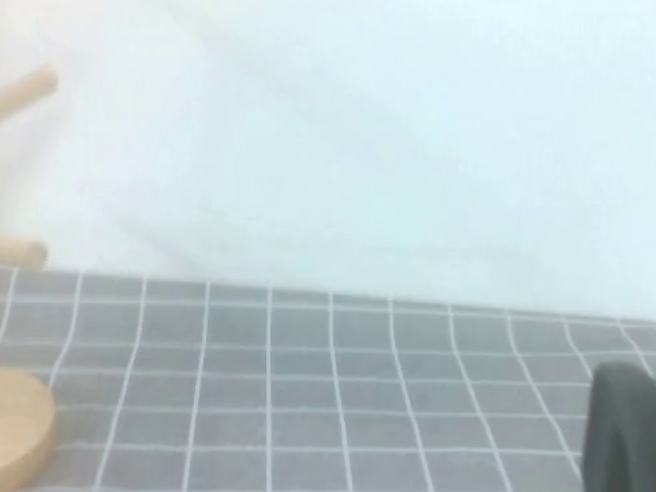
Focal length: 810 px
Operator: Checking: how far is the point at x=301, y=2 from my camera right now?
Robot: about 527 millimetres
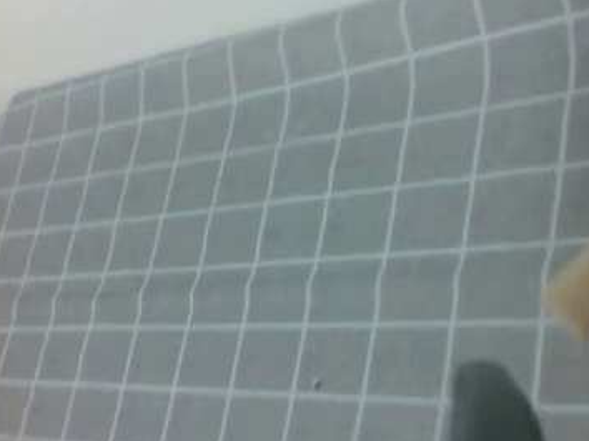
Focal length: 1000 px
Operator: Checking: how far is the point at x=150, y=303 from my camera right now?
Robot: about 647 millimetres
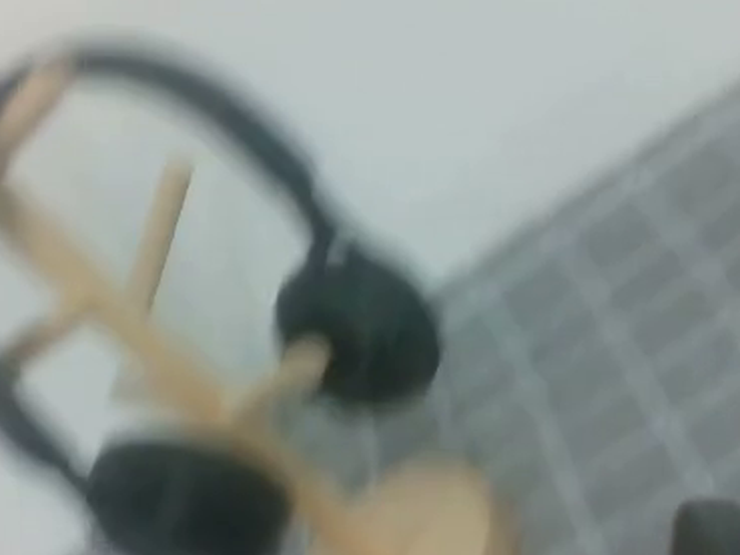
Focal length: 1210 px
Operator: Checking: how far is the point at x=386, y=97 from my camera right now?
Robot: about 583 millimetres
